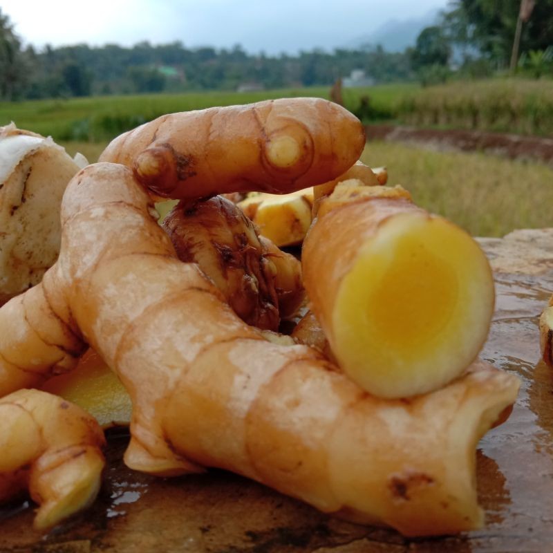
For my depth test, please say which of the ginger root at (240, 148) and the spot at (30, 200) is the farther object.
=> The spot at (30, 200)
Estimate the camera's range to the spot at (332, 133). [mm]
=> ~220 mm
Using depth, how far is the spot at (332, 133) from the ginger root at (240, 148)? [mm]
=> ~21 mm
Along the viewing direction, how far away is the spot at (467, 406)? [mm]
=> ~177 mm
Measure the straight-line distance from the spot at (478, 385) to the spot at (30, 200). [mm]
=> ~137 mm
Where along the depth axis is the spot at (478, 385), counting from the camera? [mm]
=> ~180 mm
